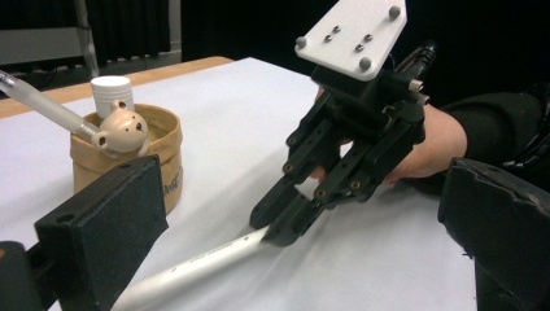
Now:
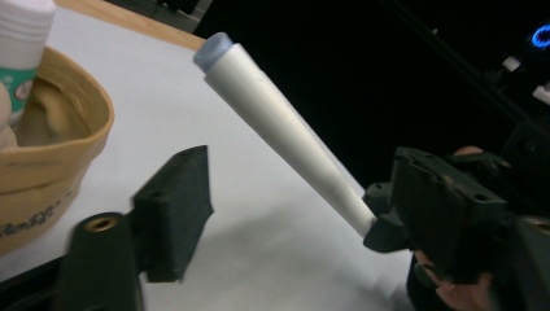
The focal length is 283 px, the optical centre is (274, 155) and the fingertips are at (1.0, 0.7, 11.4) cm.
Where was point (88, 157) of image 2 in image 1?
[178, 141]
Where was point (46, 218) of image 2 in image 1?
[177, 183]
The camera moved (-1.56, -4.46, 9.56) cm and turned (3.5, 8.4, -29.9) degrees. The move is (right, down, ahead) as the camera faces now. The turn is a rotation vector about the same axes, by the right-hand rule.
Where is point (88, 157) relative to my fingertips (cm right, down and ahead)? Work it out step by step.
In image 1: (178, 141)
Lens distortion: small
Without the rotation = (178, 141) rotated by (-3.5, -8.4, 29.9) degrees = (149, 98)
Disparity in x = 149 - 88 = 61 px
Pixels from centre = 149 - 274 = -125 px
Depth = (focal length · move right - pixels from centre · move ahead) / disparity = (283 · (-1.56) - (-125) · 9.56) / 61 = (-441.48 - (-1195)) / 61 = 753.52 / 61 = 12.4 cm
Right of the camera = (x - centre x) · depth / focal length = (88 - 274) · 12.4 / 283 = -8.1 cm
Down from the camera = (y - centre y) · depth / focal length = (157 - 155) · 12.4 / 283 = 0.1 cm
Offset = (right, down, depth) - fingertips = (-8.1, 0.1, 12.4) - (1.0, 0.7, 11.4) = (-9.1, -0.6, 1.0) cm
If I closed now, would that point be between the fingertips? no
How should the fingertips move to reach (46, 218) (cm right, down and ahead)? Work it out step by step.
In image 1: (177, 183)
Lens distortion: small
Without the rotation = (177, 183) rotated by (-3.5, -8.4, 29.9) degrees = (124, 135)
Disparity in y = 135 - 218 = -83 px
Pixels from centre = 135 - 155 = -20 px
Depth = (focal length · move down - pixels from centre · move ahead) / disparity = (283 · (-4.46) - (-20) · 9.56) / (-83) = (-1262.18 - (-191.2)) / (-83) = -1070.98 / (-83) = 12.9 cm
Right of the camera ≈ -10.6 cm
Down from the camera ≈ 2.9 cm
Offset = (right, down, depth) - fingertips = (-10.6, 2.9, 12.9) - (1.0, 0.7, 11.4) = (-11.6, 2.2, 1.5) cm
If I closed now, would that point be between the fingertips? no
